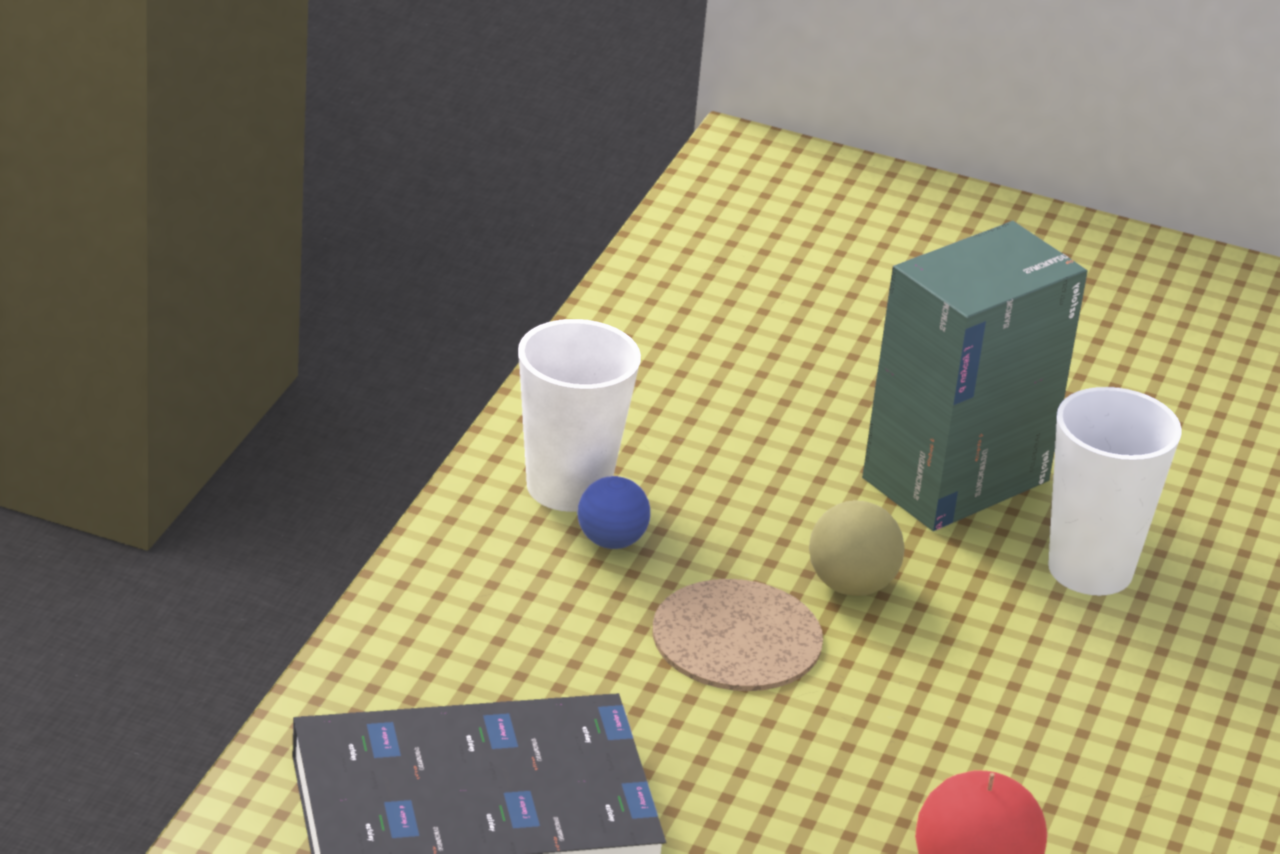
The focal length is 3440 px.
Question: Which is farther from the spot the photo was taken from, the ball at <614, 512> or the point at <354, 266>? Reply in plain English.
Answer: From the camera's viewpoint, the farther of the ball at <614, 512> and the point at <354, 266> is the point at <354, 266>.

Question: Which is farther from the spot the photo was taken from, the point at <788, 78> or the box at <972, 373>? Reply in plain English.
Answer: From the camera's viewpoint, the farther of the point at <788, 78> and the box at <972, 373> is the point at <788, 78>.

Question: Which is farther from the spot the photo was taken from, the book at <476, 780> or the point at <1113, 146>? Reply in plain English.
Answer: From the camera's viewpoint, the farther of the book at <476, 780> and the point at <1113, 146> is the point at <1113, 146>.

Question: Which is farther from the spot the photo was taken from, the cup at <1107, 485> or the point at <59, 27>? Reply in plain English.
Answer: From the camera's viewpoint, the farther of the cup at <1107, 485> and the point at <59, 27> is the point at <59, 27>.

